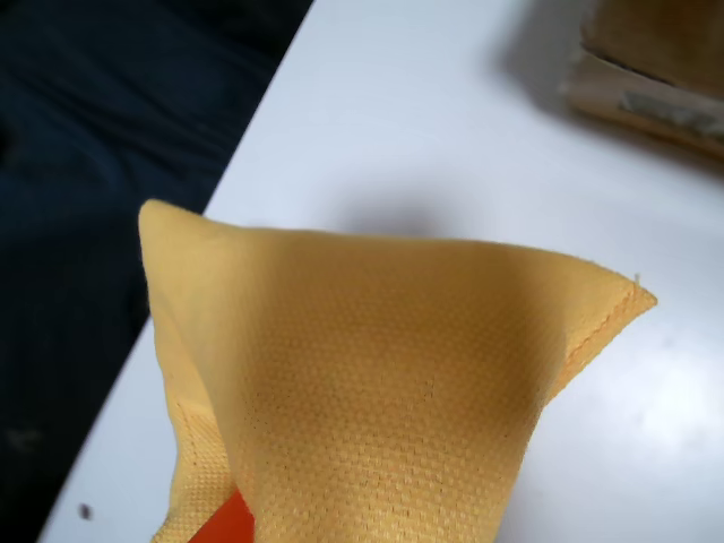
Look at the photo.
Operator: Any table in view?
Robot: yes
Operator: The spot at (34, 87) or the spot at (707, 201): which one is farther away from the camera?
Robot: the spot at (34, 87)
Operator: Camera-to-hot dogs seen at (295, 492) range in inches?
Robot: The camera can't see the hot dogs from here.
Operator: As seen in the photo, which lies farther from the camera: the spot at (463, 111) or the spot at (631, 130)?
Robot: the spot at (463, 111)
